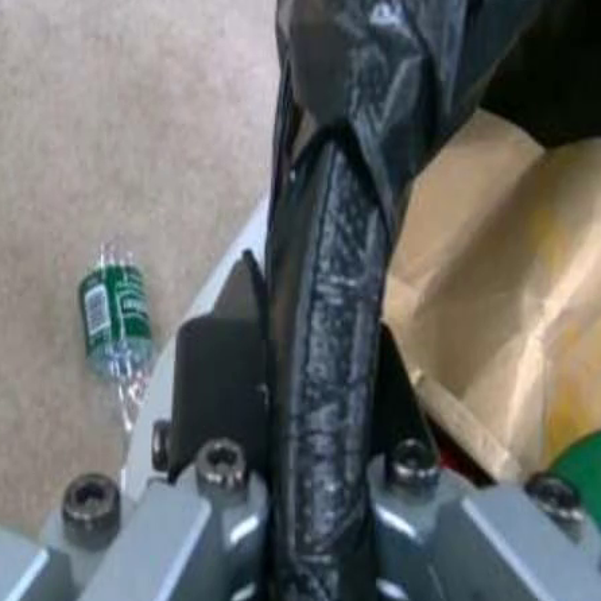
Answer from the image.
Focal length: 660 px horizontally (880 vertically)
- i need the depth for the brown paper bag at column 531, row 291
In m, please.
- around 0.145m
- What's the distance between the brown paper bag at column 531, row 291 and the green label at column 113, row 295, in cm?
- around 45.6cm
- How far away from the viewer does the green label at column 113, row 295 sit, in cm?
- around 57.3cm
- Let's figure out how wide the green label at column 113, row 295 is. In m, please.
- around 0.056m
